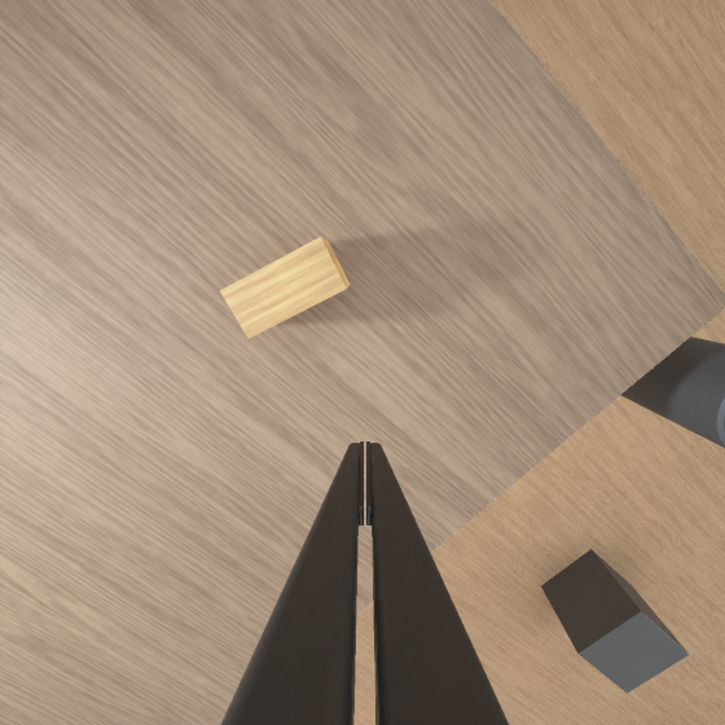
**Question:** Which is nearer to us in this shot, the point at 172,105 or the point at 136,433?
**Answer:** The point at 172,105

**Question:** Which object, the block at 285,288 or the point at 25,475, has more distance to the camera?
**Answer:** The point at 25,475

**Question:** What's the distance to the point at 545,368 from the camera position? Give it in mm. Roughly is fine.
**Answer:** Approximately 302 mm

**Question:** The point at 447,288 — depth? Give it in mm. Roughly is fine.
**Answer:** Approximately 284 mm

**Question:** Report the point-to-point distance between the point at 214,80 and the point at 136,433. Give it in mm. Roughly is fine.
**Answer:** Approximately 293 mm

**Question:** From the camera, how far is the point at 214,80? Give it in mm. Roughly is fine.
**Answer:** Approximately 245 mm

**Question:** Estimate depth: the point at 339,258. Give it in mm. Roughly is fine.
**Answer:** Approximately 278 mm

